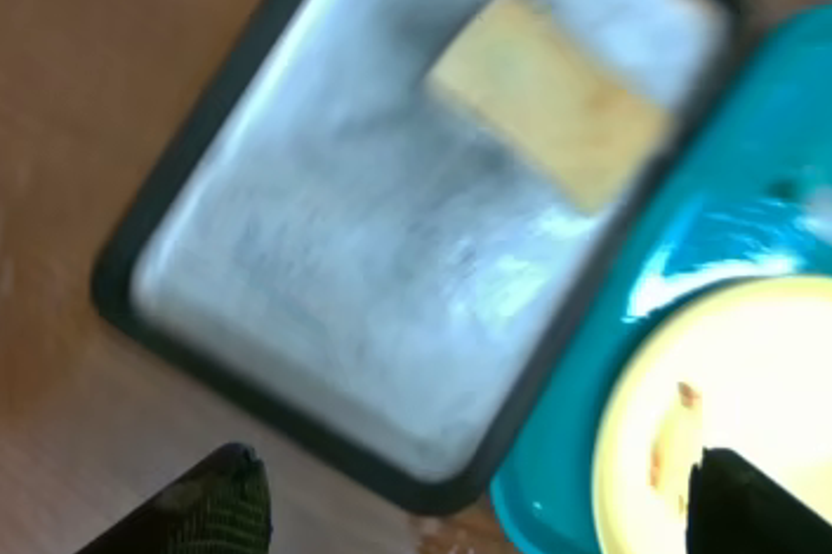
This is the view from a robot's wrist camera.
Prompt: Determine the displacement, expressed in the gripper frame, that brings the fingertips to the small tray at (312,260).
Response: Left: 7.4 centimetres, down: 9.7 centimetres, forward: 22.7 centimetres.

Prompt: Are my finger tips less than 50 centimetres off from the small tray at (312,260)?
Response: Yes.

